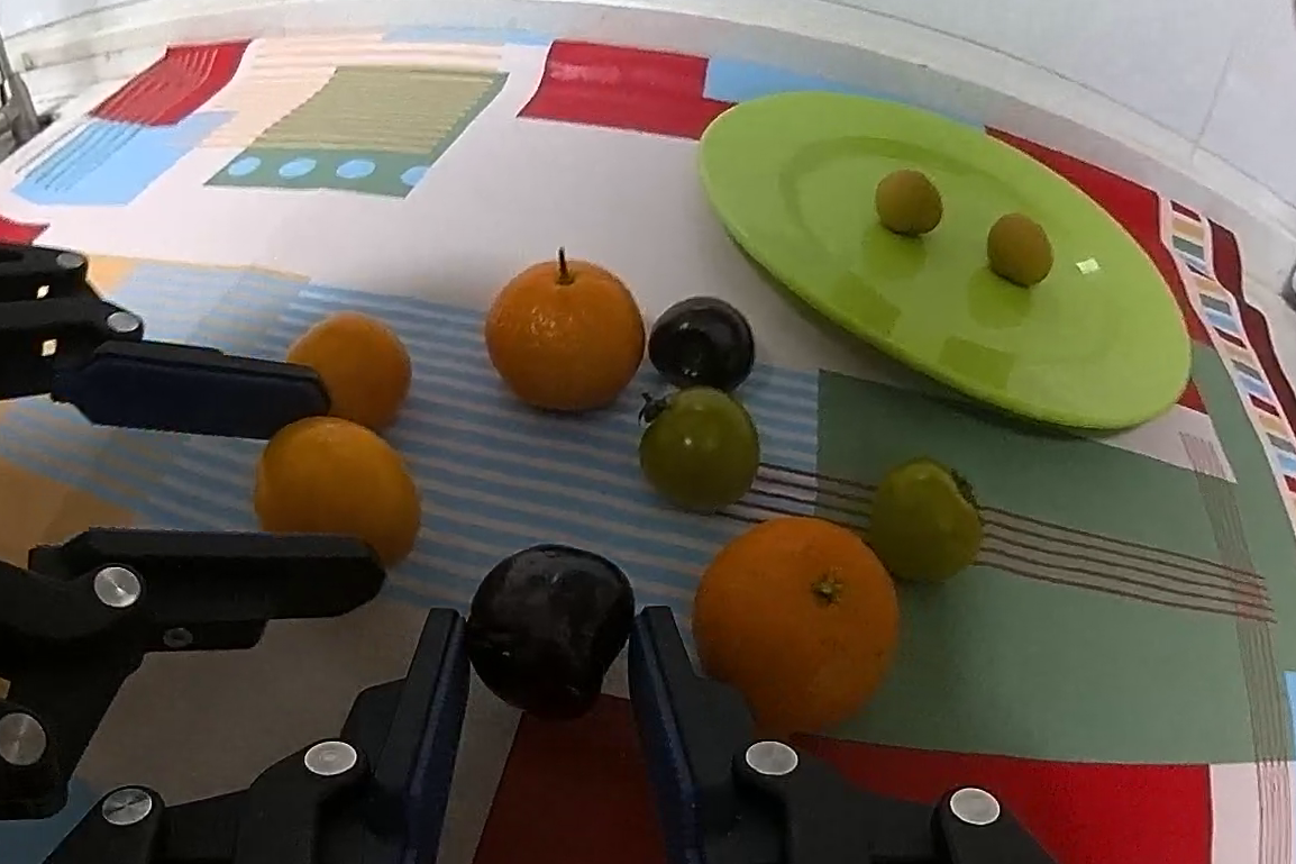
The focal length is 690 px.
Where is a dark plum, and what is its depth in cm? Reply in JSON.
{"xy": [553, 644], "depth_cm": 10.4}
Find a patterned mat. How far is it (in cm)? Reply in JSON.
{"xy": [1044, 546], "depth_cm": 15.2}
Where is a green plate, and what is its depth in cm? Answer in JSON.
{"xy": [1089, 344], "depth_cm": 19.4}
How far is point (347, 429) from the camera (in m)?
0.135
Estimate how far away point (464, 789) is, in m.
0.120
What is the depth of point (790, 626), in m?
0.111
